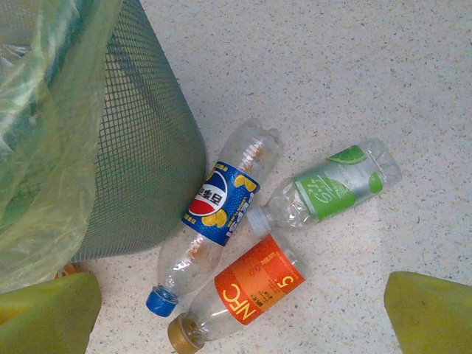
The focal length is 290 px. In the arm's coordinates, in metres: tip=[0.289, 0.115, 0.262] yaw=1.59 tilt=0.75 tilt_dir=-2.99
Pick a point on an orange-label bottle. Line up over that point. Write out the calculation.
Orange-label bottle: at (262, 276)
Spot straight below the gripper: (265, 270)
Gap right in the image ≈ -0.003 m
Gap up in the image ≈ -0.005 m
Image right, in the arm's axes = (cos(yaw), sin(yaw)) = (cos(1.59), sin(1.59)) = (-0.019, 1.000)
Image up, in the arm's axes = (-sin(yaw), cos(yaw)) = (-1.000, -0.019)
Move = gap right * image right + gap up * image up = -0.003 * (-0.019, 1.000) + (-0.005) * (-1.000, -0.019) = (0.005, -0.003) m
Target = tip + move = (0.289, 0.115) + (0.005, -0.003) = (0.294, 0.112) m
Distance to move = sqrt(0.005^2 + (-0.003)^2) = 0.006 m
Lined up before moving (within 0.02 m)? 0.006 < 0.02, so yes
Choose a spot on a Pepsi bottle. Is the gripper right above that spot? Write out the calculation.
Pepsi bottle: at (190, 254)
Spot straight below the gripper: (265, 270)
Gap right in the image ≈ -0.077 m
Gap up in the image ≈ 0.016 m
Image right, in the arm's axes = (cos(yaw), sin(yaw)) = (cos(1.59), sin(1.59)) = (-0.019, 1.000)
Image up, in the arm's axes = (-sin(yaw), cos(yaw)) = (-1.000, -0.019)
Move = gap right * image right + gap up * image up = -0.077 * (-0.019, 1.000) + 0.016 * (-1.000, -0.019) = (-0.015, -0.077) m
Target = tip + move = (0.289, 0.115) + (-0.015, -0.077) = (0.274, 0.038) m
Distance to move = sqrt((-0.015)^2 + (-0.077)^2) = 0.078 m
Lined up (within 0.02 m)? 0.078 >= 0.02, so no
